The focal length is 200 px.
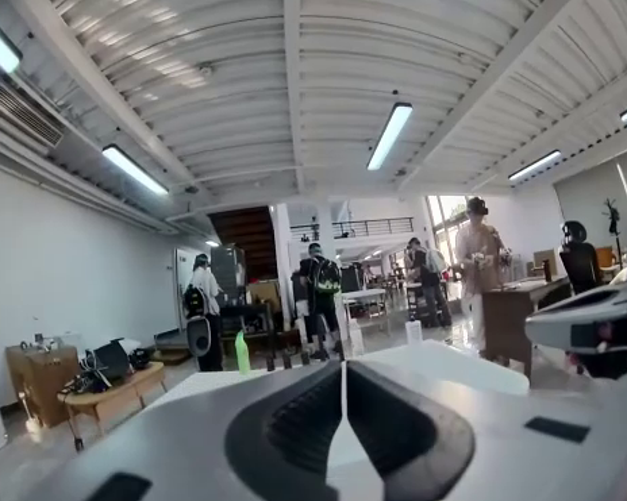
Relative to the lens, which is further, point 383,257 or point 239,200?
point 383,257

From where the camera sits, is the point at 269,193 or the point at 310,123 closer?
the point at 310,123

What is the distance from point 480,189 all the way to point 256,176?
465.8 centimetres

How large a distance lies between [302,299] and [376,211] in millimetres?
2860

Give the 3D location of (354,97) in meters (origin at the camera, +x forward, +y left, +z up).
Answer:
(1.842, -0.382, 1.609)

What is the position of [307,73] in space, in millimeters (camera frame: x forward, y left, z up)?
(1543, 105, 1600)

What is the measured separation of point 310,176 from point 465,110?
8.141 ft

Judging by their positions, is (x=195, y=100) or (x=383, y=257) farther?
(x=383, y=257)

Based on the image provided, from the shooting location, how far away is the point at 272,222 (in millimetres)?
4251

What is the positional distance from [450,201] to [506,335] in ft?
13.379

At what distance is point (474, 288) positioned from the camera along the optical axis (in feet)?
4.775

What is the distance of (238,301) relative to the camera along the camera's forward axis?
3.368 meters

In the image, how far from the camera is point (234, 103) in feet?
5.893

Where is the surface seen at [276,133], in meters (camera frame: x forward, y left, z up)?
(2.330, 0.479, 1.427)

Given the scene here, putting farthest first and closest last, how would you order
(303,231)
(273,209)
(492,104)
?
(303,231) > (273,209) > (492,104)

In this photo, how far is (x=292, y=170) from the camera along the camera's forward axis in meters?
3.255

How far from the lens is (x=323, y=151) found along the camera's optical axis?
2778mm

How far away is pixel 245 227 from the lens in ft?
14.306

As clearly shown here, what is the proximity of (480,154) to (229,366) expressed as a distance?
17.363 ft

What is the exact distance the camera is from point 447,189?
3669 mm

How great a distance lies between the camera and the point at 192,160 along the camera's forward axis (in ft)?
8.371

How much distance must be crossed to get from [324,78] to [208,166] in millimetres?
2022

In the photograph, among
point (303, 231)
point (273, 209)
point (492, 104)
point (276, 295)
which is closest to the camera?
point (492, 104)
